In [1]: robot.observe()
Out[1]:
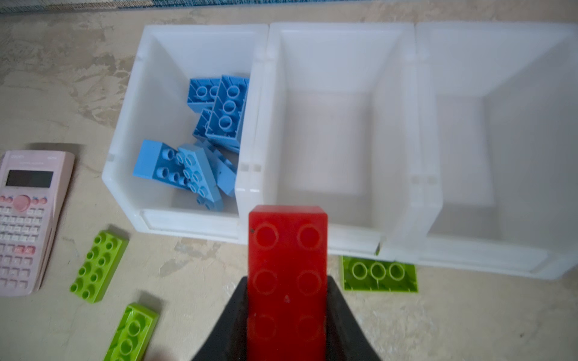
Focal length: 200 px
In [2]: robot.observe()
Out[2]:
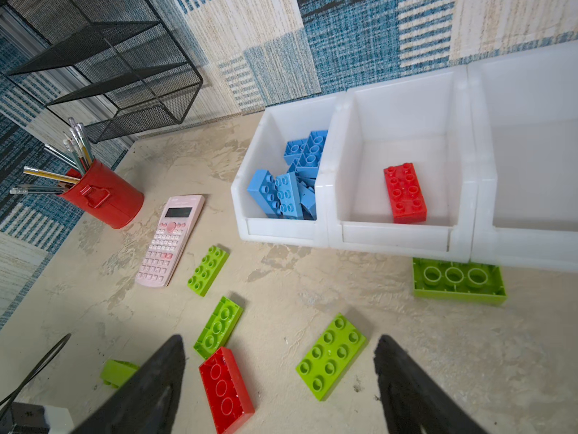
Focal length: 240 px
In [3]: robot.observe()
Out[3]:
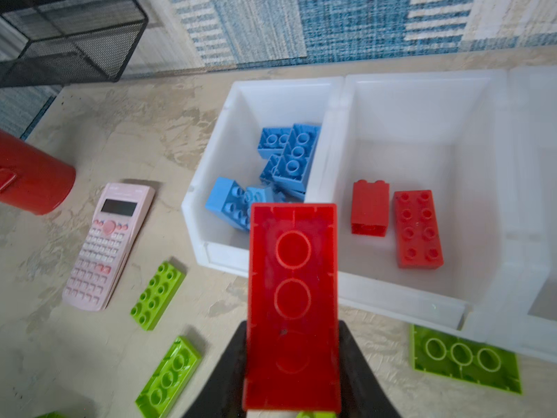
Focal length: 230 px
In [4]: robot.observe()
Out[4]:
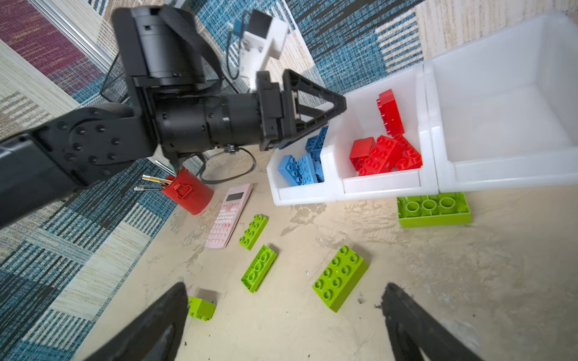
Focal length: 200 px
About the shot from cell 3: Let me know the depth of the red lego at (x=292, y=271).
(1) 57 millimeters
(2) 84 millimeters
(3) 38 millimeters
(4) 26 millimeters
2
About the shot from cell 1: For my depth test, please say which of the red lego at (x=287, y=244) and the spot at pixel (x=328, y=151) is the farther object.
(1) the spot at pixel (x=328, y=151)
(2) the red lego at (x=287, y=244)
1
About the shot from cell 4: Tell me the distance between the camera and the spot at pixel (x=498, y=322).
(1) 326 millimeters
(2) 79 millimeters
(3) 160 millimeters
3
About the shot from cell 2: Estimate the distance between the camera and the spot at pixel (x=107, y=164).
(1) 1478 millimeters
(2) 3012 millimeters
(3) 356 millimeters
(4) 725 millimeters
4
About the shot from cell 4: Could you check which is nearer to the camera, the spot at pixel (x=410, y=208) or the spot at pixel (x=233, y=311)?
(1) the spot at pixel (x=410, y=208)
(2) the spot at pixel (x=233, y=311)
1
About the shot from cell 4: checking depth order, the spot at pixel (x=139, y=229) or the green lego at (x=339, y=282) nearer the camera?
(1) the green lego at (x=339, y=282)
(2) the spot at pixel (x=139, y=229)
1
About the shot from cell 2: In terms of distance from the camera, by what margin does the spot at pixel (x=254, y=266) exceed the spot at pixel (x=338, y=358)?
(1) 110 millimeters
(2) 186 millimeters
1
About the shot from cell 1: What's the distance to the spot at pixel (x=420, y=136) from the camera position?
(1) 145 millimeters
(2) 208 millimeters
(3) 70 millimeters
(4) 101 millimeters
1
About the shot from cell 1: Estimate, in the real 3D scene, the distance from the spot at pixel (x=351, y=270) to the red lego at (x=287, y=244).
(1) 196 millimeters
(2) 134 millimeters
2
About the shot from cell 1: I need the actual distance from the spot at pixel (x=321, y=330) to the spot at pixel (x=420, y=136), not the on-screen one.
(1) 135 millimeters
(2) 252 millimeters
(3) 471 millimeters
1
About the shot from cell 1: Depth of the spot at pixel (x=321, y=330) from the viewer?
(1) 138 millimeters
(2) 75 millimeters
2
